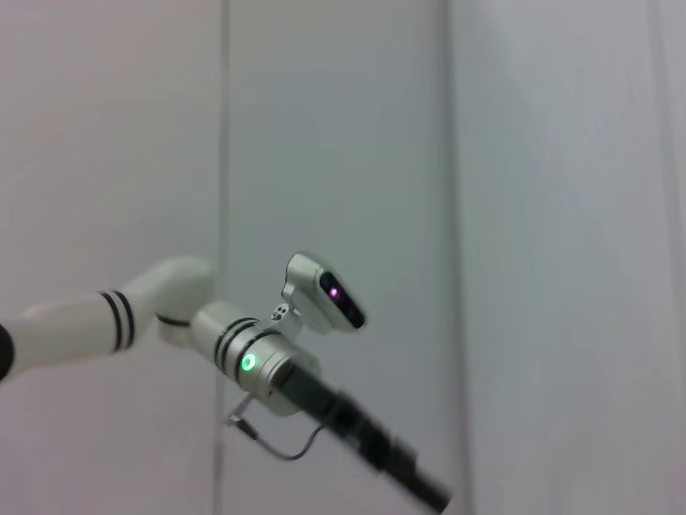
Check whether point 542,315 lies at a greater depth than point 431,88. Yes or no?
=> no
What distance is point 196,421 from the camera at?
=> approx. 34.7 inches
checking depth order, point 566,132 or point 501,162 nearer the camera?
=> point 566,132
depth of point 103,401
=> approx. 33.4 inches
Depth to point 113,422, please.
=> approx. 33.4 inches
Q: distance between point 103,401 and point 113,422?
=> approx. 1.1 inches
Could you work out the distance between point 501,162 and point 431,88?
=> approx. 8.4 inches
